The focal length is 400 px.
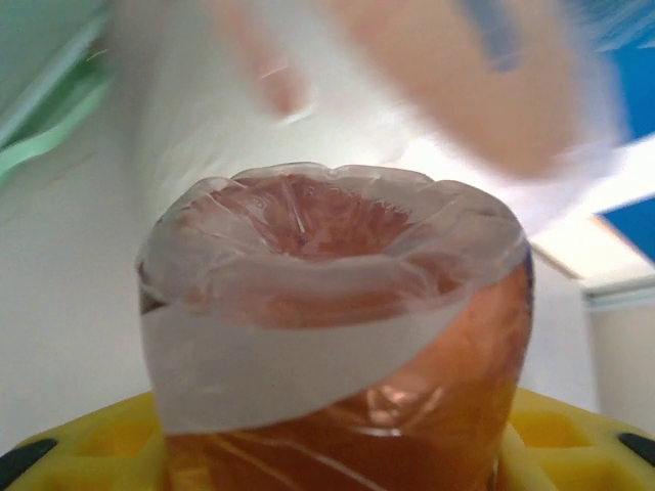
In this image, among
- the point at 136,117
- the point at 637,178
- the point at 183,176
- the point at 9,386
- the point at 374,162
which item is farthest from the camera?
the point at 637,178

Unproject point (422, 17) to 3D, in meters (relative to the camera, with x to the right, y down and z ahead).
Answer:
(0.083, -0.199, 0.350)

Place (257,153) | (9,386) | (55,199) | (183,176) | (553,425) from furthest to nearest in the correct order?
(55,199)
(9,386)
(183,176)
(257,153)
(553,425)

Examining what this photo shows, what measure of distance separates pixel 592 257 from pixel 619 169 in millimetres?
260

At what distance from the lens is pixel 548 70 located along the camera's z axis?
0.29 meters

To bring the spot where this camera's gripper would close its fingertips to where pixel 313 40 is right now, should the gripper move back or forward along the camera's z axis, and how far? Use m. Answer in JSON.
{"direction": "forward", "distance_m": 0.052}

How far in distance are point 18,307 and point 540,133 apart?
40.0 centimetres

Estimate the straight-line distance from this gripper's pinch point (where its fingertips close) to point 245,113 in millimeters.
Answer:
144

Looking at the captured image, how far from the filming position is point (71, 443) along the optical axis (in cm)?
6.2

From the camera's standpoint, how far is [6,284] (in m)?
0.31

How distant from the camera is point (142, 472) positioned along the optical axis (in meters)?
0.06

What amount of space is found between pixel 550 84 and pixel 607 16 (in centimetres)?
23.0

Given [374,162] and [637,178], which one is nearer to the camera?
[374,162]

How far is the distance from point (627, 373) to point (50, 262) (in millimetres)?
976

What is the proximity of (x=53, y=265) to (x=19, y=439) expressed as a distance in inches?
5.08

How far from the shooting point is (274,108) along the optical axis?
177mm

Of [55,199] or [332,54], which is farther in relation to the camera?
[55,199]

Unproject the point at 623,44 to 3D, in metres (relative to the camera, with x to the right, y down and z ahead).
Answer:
(0.327, -0.222, 0.440)

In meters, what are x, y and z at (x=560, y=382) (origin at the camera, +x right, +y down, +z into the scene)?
(0.406, 0.240, 0.697)

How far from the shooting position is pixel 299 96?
0.17 m

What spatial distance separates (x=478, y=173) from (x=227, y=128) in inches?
4.90

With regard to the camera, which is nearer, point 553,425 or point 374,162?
point 553,425

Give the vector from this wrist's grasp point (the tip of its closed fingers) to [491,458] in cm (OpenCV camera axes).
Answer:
(2.2, -0.4, -3.5)

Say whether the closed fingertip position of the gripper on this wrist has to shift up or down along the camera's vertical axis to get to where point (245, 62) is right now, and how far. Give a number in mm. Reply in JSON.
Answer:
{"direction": "up", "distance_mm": 113}

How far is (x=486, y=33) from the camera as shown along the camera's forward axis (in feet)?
1.07

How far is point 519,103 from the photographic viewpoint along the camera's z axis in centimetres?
30.0

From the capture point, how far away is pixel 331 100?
158 millimetres
